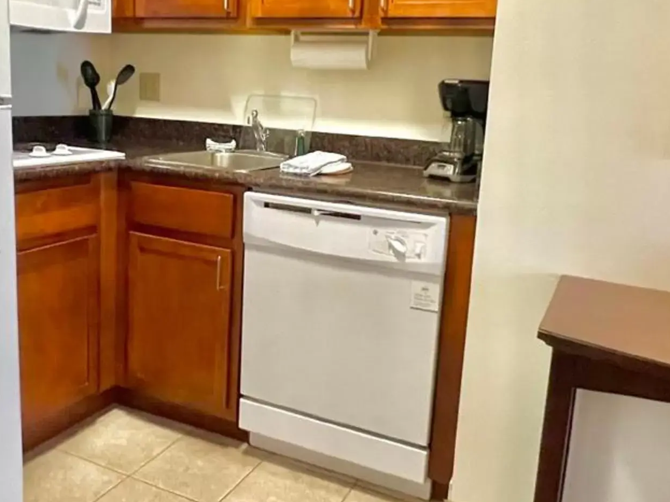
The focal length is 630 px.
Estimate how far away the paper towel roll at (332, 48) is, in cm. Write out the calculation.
Edges: (290, 50), (372, 51)
Real size: about 30.4 cm
Apparent size = sqrt((372 - 290)^2 + (51 - 50)^2) = 82 px
Depth = focal length * real size / apparent size = 630 * 30.4 / 82 = 233.6 cm
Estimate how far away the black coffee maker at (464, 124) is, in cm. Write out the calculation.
Edges: (467, 79), (450, 181)
Real size: about 32.7 cm
Apparent size = sqrt((467 - 450)^2 + (181 - 79)^2) = 103 px
Depth = focal length * real size / apparent size = 630 * 32.7 / 103 = 200.0 cm
